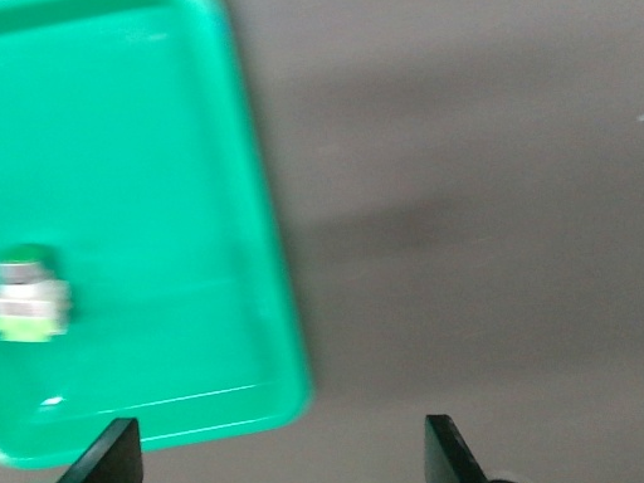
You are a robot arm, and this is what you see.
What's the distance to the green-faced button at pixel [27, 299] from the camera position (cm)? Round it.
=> 32 centimeters
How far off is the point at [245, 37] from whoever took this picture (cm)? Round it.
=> 29 centimeters
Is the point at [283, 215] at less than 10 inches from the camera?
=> no
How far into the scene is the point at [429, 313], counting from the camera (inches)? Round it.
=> 15 inches
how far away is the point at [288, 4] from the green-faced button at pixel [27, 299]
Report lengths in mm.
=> 251 millimeters
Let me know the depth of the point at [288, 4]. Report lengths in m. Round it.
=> 0.28 meters
